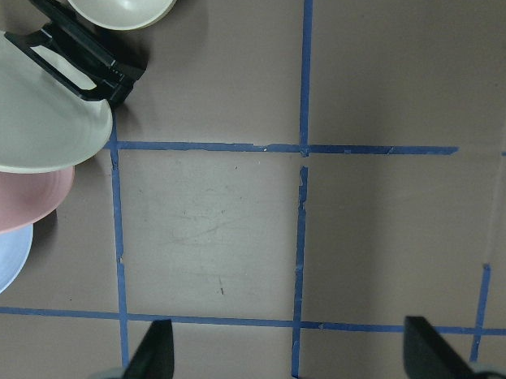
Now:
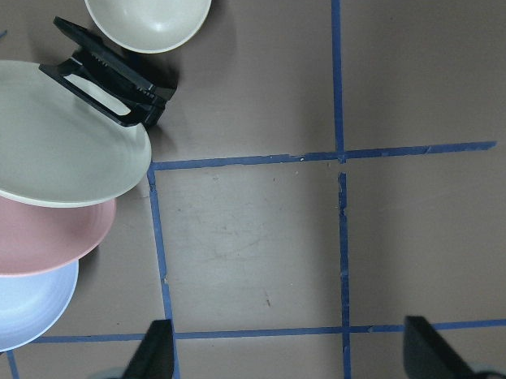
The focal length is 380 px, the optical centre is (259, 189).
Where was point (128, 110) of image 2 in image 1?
[94, 86]
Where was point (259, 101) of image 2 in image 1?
[226, 88]
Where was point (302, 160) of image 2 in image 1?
[265, 150]
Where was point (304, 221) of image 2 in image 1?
[263, 212]
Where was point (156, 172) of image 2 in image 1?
[119, 151]
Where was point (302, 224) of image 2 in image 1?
[261, 215]
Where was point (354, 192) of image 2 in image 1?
[314, 187]
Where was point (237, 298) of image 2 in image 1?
[192, 284]
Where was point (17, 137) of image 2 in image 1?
out of view
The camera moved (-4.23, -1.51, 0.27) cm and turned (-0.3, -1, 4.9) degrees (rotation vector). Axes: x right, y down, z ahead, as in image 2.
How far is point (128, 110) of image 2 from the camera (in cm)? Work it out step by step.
Same point in image 1: (94, 86)
Lens distortion: small
With the camera's turn undone = (94, 86) rotated by (0.3, 1, -4.9) degrees = (93, 99)
Shift in x = 93 - 128 = -35 px
Pixels from centre = 93 - 259 = -166 px
Depth = (focal length · move right - pixels from centre · move ahead) / shift = (380 · (-4.23) - (-166) · 0.27) / (-35) = (-1607.4 - (-44.82)) / (-35) = -1562.58 / (-35) = 44.6 cm
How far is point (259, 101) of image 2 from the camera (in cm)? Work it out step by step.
Same point in image 1: (226, 88)
Lens distortion: small
With the camera's turn undone = (226, 88) rotated by (0.3, 1, -4.9) degrees = (224, 89)
Shift in x = 224 - 259 = -35 px
Pixels from centre = 224 - 259 = -35 px
Depth = (focal length · move right - pixels from centre · move ahead) / shift = (380 · (-4.23) - (-35) · 0.27) / (-35) = (-1607.4 - (-9.45)) / (-35) = -1597.95 / (-35) = 45.7 cm
